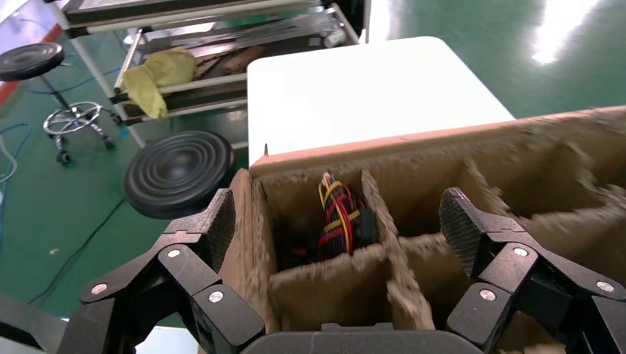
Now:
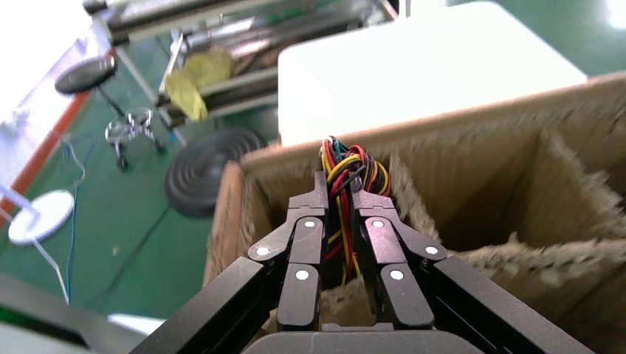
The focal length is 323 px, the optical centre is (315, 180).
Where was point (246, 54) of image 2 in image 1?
[209, 58]
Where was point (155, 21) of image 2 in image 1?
[119, 18]
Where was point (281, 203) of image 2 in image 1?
[278, 202]
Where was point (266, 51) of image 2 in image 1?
[229, 56]
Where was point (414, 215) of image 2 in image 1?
[379, 212]
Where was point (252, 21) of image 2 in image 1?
[213, 24]
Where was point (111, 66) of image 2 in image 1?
[58, 55]
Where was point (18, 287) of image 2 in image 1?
out of view
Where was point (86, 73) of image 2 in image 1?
[27, 59]
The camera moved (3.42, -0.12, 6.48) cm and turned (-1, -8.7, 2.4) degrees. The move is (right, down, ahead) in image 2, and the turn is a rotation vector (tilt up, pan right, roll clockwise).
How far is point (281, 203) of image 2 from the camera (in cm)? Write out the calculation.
In image 1: (278, 202)
Lens distortion: small
With the camera's turn undone = (278, 202) rotated by (1, 8.7, -2.4) degrees = (328, 197)
Shift in x = 328 - 281 = 47 px
Pixels from centre = 328 - 315 = 13 px
Depth = (focal length · move right - pixels from centre · move ahead) / shift = (323 · 3.42 - 13 · 6.48) / 47 = (1104.66 - 84.24) / 47 = 1020.42 / 47 = 21.7 cm
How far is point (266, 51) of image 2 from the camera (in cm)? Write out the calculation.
In image 1: (229, 56)
Lens distortion: small
With the camera's turn undone = (229, 56) rotated by (1, 8.7, -2.4) degrees = (274, 56)
Shift in x = 274 - 266 = 8 px, too small to triangulate
Depth ≈ 159.2 cm
